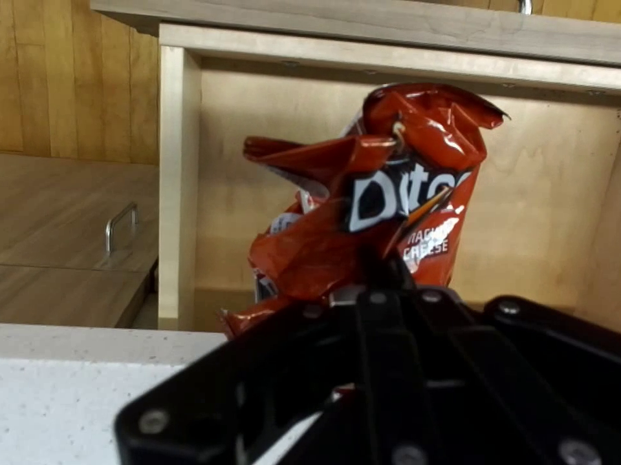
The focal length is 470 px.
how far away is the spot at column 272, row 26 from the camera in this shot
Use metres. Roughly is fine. Estimated at 0.25 m.
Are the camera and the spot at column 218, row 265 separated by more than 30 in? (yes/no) no
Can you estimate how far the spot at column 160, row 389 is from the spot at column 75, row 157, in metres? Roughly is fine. It comes to 1.04 m.
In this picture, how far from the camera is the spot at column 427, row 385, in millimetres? The spot at column 427, row 385 sits about 100 mm away.
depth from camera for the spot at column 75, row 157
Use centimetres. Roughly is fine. It's about 100 cm away.
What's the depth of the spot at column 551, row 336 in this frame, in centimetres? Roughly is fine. 11 cm from the camera.
